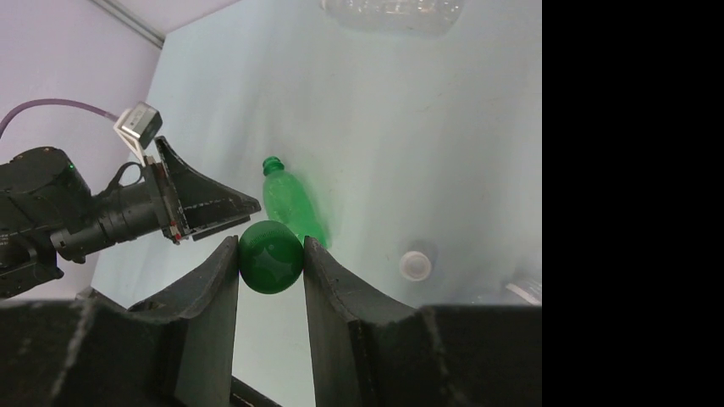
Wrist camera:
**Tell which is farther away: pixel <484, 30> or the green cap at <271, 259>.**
pixel <484, 30>

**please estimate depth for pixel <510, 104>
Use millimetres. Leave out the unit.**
339

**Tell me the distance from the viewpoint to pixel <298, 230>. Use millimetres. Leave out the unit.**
404

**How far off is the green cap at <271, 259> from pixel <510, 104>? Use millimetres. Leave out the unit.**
343

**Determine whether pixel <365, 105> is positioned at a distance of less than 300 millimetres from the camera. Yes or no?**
No

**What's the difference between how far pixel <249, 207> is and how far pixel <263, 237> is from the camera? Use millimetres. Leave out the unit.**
205

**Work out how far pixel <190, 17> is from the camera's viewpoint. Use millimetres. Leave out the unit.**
834

